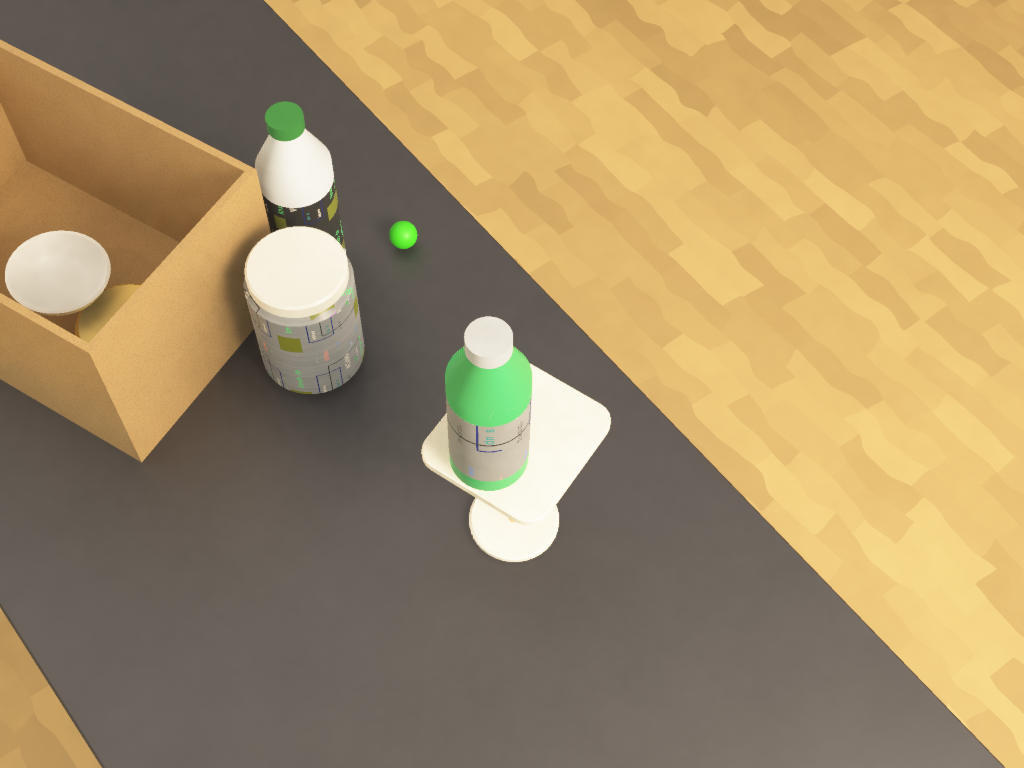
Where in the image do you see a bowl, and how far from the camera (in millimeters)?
(57, 272), 1176 millimeters

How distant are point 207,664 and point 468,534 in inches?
8.88

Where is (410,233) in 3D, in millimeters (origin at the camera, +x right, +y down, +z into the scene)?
(-91, -135, 1223)

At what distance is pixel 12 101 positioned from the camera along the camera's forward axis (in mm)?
1200

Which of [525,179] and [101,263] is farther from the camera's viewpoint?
[525,179]

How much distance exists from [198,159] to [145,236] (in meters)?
0.174

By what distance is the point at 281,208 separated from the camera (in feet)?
3.688

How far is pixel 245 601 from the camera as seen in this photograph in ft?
3.493

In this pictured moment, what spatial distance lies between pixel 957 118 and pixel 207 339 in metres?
1.555

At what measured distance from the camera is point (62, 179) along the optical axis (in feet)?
4.173

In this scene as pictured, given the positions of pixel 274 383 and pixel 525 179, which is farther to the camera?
pixel 525 179

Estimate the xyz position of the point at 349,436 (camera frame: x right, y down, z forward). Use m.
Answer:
(-0.136, 0.044, 1.141)

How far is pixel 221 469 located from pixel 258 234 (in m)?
0.196

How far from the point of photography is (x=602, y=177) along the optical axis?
2182 millimetres

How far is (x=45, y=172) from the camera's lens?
127.7cm

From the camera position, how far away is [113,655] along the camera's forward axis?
104.1 centimetres

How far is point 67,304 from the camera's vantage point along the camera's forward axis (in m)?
1.160

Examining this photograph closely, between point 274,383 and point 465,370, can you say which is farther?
point 274,383

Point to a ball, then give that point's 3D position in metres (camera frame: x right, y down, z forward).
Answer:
(403, 234), at (-0.097, -0.134, 1.220)
